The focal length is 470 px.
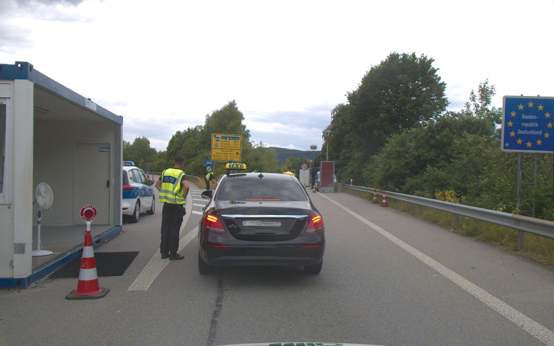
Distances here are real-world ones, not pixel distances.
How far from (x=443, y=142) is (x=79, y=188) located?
1776 cm

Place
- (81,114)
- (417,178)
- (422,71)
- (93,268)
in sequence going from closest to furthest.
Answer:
1. (93,268)
2. (81,114)
3. (417,178)
4. (422,71)

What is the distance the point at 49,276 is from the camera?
653 centimetres

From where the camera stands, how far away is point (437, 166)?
23394 mm

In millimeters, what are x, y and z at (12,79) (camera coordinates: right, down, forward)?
(-3427, -1099, 5931)

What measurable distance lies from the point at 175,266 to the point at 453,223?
30.7 ft

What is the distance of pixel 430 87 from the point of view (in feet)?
139

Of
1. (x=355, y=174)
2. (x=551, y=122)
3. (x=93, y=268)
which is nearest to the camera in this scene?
(x=93, y=268)

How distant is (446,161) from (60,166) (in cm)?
1813

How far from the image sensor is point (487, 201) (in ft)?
45.2

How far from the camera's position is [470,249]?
31.5 ft

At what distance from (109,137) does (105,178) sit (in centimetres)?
100

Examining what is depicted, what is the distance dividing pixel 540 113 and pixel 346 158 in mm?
44607

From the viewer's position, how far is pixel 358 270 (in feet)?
24.4

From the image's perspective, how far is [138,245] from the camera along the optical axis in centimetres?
958

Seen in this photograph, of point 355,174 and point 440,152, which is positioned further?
point 355,174

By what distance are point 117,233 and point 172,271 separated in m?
4.62

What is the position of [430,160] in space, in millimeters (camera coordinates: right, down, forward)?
(7591, -479, 23750)

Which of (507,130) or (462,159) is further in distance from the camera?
(462,159)

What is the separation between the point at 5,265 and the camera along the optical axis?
235 inches

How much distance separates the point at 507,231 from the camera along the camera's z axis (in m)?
10.9

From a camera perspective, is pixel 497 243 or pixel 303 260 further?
pixel 497 243

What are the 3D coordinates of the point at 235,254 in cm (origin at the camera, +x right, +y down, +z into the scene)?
(-59, 103, 597)
